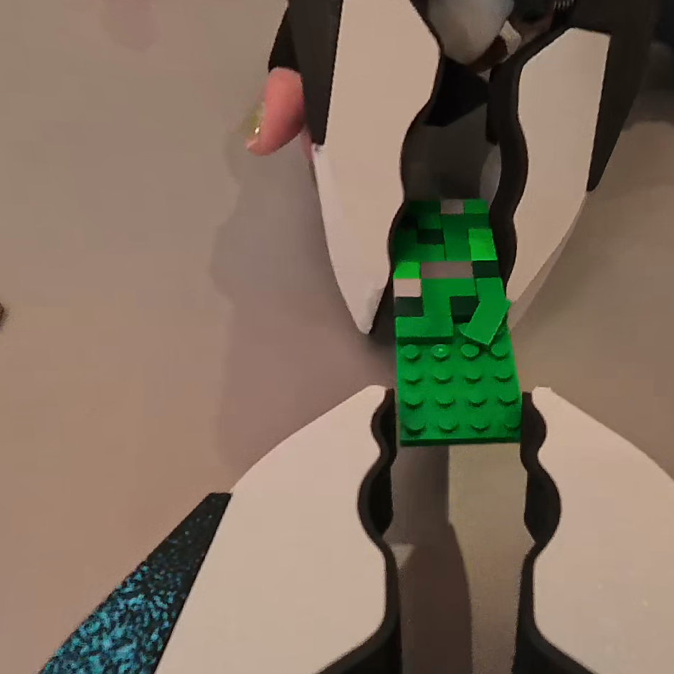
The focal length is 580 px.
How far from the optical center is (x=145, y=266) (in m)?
0.21

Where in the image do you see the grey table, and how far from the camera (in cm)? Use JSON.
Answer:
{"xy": [64, 193], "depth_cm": 22.9}

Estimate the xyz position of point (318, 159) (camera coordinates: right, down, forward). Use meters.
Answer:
(-0.002, -0.046, 0.171)

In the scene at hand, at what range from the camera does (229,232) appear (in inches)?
8.86

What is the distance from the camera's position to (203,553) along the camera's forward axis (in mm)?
84

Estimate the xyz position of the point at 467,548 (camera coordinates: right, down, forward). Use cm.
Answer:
(4.0, 6.4, 16.2)

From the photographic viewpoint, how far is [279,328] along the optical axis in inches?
8.01

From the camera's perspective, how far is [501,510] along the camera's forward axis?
0.17 metres

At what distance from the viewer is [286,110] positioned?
0.590 feet

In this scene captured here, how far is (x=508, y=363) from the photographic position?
154 millimetres

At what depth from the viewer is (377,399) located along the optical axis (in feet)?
0.39
